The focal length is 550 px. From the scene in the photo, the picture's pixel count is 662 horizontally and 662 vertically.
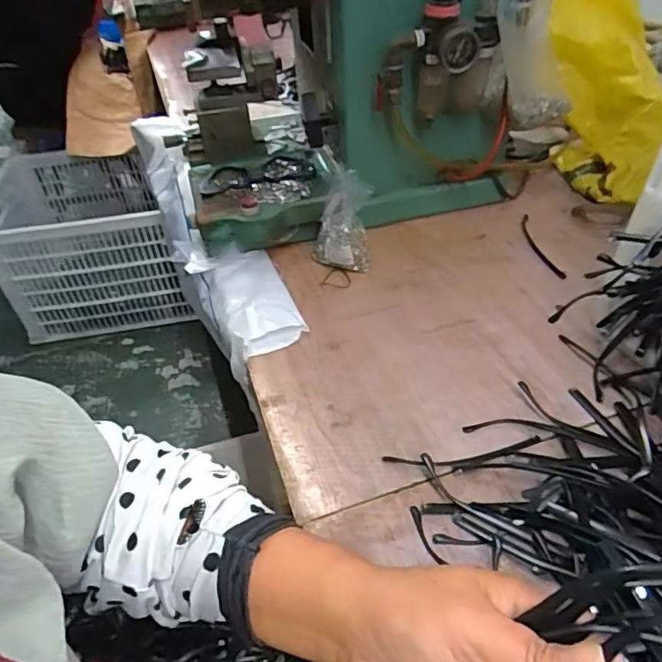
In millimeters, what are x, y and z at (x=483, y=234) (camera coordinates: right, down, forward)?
(203, -128, 729)

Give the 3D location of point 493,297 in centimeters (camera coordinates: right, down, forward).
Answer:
(18.8, -3.8, 63.4)

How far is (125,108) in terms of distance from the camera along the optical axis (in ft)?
5.29

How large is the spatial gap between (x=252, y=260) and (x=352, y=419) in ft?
0.94

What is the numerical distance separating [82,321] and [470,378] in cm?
146.8

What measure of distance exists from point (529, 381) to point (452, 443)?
4.32 inches

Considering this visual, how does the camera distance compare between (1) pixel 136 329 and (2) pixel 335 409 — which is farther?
(1) pixel 136 329

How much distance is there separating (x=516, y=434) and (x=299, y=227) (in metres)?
0.37

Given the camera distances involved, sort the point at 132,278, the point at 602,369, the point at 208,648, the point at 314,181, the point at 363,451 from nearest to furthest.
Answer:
the point at 363,451 → the point at 602,369 → the point at 314,181 → the point at 208,648 → the point at 132,278

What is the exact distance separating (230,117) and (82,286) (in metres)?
1.00

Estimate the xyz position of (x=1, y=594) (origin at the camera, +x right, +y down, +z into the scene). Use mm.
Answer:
(-128, 102, 213)

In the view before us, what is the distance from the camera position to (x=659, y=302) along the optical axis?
0.48 metres

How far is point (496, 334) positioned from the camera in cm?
59.0

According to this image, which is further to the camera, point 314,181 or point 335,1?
point 314,181

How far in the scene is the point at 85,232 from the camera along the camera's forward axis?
4.896 ft

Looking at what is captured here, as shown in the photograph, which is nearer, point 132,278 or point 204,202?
point 204,202

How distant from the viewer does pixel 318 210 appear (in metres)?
0.69

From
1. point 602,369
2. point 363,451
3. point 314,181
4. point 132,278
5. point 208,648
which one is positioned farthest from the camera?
point 132,278

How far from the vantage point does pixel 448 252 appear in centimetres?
70.5

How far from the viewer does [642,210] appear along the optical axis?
49.1 centimetres

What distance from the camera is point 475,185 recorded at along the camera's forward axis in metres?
0.75

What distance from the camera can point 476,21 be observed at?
22.86 inches

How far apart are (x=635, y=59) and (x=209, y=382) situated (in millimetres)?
1224
